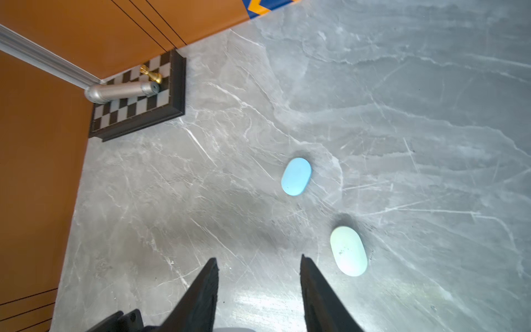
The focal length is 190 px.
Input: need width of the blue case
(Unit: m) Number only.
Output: 0.041
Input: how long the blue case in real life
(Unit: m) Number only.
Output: 0.059
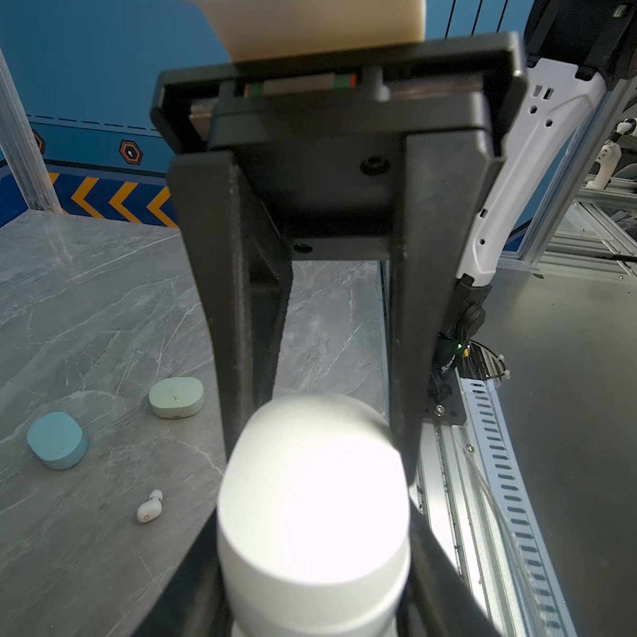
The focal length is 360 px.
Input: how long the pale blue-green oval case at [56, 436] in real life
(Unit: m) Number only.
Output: 0.062
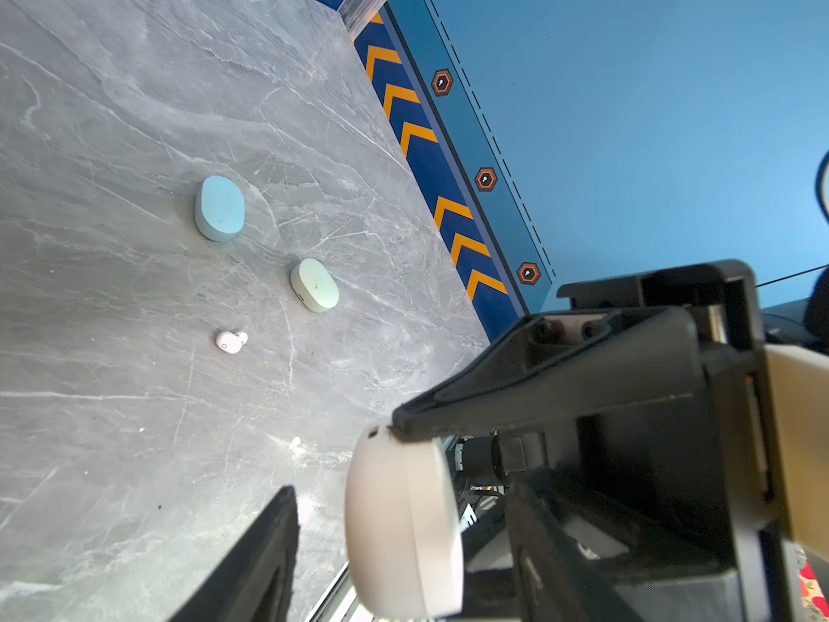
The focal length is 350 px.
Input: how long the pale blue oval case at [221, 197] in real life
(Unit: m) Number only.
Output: 0.063
